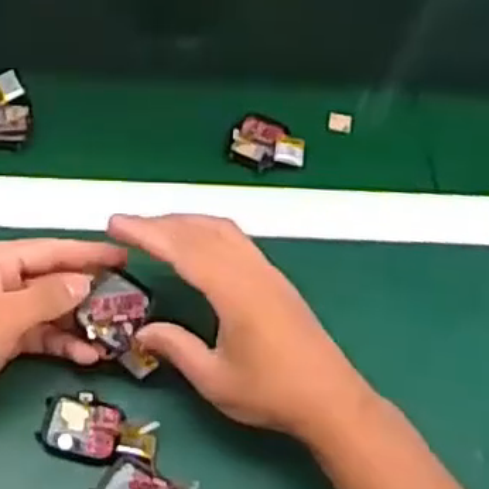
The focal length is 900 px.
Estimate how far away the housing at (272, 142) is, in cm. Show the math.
Endpoints: (231, 130), (304, 163)
Actual size ≈ 5.7 cm
Size in pixels = √((304 − 231)² + (163 − 130)²) = 80 px
Distance = focal length × actual size ÷ size in pixels = 900 × 5.7 ÷ 80 = 64.1 cm
